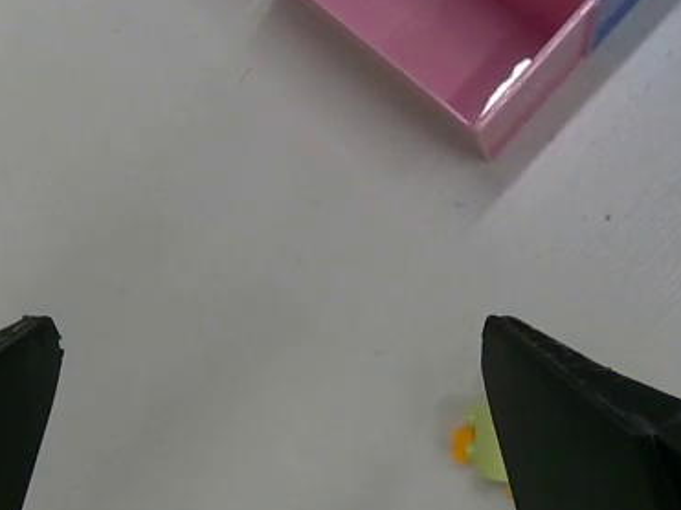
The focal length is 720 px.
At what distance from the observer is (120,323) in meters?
0.43

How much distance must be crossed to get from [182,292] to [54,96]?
0.528 ft

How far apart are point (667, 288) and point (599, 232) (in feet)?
0.14

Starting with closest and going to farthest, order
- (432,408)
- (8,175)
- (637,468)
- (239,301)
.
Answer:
(637,468)
(432,408)
(239,301)
(8,175)

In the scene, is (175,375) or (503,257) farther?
(175,375)

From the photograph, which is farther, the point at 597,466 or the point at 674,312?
the point at 674,312

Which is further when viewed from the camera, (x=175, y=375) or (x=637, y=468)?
(x=175, y=375)

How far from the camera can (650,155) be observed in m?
0.36

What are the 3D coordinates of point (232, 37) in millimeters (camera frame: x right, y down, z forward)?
(-65, -130, 427)

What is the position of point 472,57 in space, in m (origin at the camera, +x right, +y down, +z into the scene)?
(0.069, -0.104, 0.385)

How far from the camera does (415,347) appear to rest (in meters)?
0.39

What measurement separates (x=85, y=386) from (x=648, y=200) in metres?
0.34

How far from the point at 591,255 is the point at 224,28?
0.25 m

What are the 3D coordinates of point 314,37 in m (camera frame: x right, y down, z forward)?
(-0.015, -0.125, 0.413)

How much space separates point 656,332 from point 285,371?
0.629ft

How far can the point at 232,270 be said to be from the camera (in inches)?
16.42

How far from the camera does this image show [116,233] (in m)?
0.44

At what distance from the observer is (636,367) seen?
35.8 cm

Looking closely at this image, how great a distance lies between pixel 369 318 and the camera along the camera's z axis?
39.4 centimetres

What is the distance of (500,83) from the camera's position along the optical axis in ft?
1.25

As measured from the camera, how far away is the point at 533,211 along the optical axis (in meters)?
0.38

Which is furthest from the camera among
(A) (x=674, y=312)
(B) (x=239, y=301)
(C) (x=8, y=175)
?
(C) (x=8, y=175)

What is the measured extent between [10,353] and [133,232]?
0.32 meters
